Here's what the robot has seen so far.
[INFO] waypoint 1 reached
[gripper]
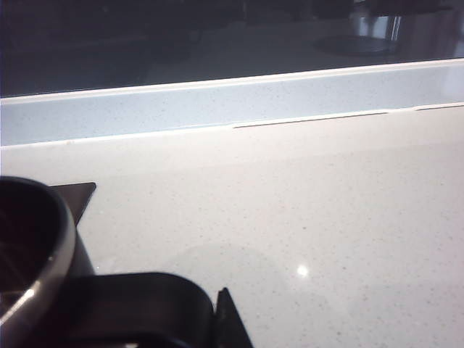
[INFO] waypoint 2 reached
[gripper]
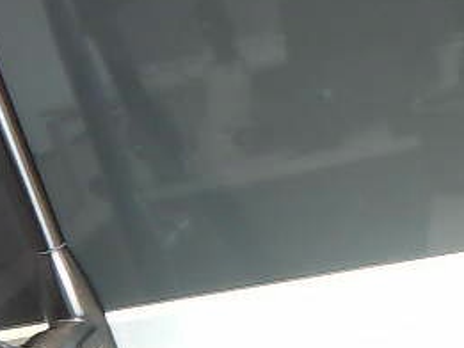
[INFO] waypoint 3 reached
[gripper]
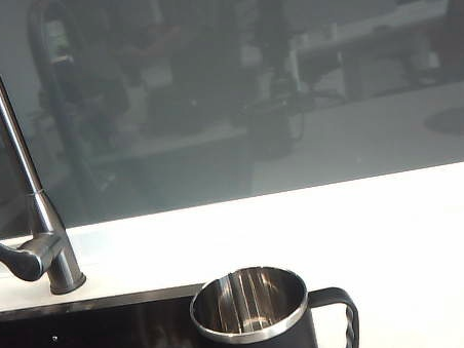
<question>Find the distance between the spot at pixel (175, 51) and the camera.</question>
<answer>~60.4 cm</answer>
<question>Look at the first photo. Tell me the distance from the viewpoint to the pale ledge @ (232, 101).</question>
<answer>~39.3 cm</answer>
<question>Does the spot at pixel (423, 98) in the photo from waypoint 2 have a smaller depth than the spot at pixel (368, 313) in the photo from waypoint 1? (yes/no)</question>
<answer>no</answer>
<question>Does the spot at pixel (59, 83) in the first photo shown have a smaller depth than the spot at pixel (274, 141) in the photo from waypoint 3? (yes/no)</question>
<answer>yes</answer>
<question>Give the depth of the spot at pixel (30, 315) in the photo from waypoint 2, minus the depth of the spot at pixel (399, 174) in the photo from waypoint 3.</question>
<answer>11.2 cm</answer>
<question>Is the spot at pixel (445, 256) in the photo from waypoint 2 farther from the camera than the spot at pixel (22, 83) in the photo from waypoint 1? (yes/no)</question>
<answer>yes</answer>
